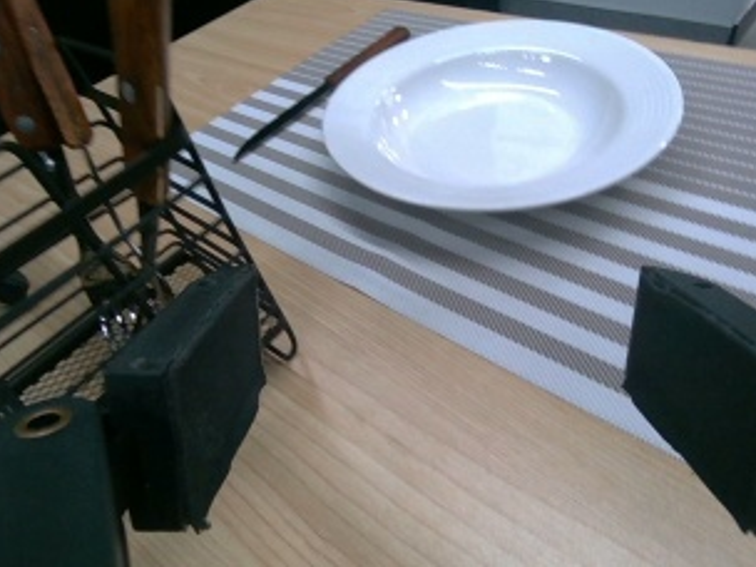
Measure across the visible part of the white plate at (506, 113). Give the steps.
Physical size ≈ 20.6 cm
Opposite edges: (327, 115), (680, 115)
Size in pixels = 680 − 327 = 353 px
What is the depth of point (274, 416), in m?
0.24
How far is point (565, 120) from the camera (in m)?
0.35
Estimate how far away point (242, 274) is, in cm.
9.0
